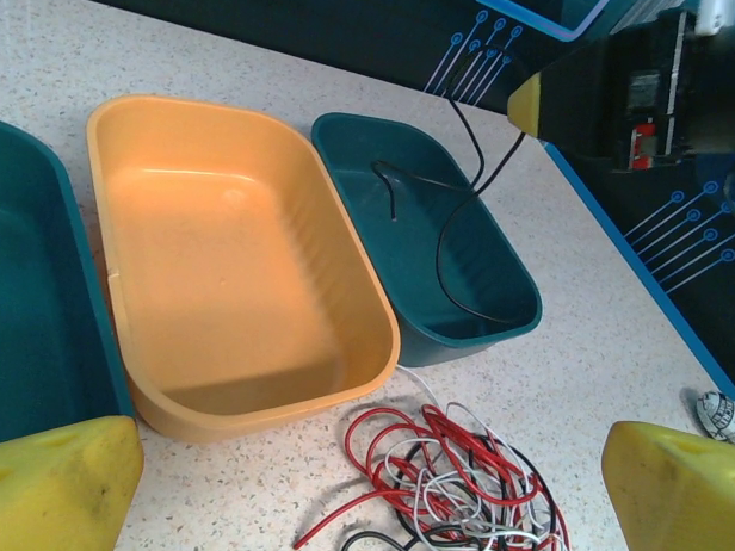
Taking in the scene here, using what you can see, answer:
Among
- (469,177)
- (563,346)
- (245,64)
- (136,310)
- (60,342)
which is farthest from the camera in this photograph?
(469,177)

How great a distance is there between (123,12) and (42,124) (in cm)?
20.4

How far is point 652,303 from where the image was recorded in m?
0.647

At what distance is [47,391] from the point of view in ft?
0.795

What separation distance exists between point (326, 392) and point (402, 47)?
1.690ft

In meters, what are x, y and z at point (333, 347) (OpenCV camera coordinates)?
(-0.025, 0.053, 0.343)

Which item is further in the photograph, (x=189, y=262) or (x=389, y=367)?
(x=189, y=262)

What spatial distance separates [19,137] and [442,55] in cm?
57.1

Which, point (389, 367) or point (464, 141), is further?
point (464, 141)

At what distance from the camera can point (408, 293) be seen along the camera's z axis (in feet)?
1.380

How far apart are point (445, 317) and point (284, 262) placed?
154 mm

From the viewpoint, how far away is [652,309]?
63.4 cm

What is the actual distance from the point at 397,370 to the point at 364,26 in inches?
18.00

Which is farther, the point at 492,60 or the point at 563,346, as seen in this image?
the point at 492,60

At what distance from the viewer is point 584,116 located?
0.778 feet

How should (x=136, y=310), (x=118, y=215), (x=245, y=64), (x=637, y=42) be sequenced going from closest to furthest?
1. (x=637, y=42)
2. (x=136, y=310)
3. (x=118, y=215)
4. (x=245, y=64)

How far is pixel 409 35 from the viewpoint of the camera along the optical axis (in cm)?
62.7

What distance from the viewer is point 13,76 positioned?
360 mm

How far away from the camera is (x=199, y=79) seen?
46.9 cm

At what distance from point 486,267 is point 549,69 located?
222 millimetres

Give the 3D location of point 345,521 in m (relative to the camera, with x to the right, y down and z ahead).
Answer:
(-0.013, 0.149, 0.280)

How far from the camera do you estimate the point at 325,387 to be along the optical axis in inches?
12.68

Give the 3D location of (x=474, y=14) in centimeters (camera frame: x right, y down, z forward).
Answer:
(14.7, -35.9, 63.6)
